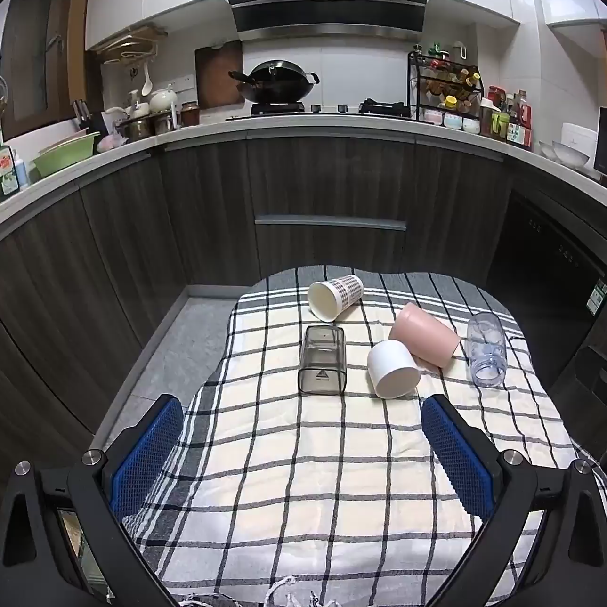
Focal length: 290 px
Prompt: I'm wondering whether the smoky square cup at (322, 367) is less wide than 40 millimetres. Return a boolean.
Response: false

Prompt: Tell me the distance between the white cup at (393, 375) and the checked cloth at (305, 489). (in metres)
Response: Around 0.185 metres, point to point.

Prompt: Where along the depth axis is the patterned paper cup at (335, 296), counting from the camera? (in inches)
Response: Maybe 19.4 inches.

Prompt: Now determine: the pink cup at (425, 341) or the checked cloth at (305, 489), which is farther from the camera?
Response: The more distant is the pink cup.

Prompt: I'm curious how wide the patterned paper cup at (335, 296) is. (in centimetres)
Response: Roughly 6.3 centimetres.

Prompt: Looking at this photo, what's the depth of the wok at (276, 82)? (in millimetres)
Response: Roughly 860 millimetres.

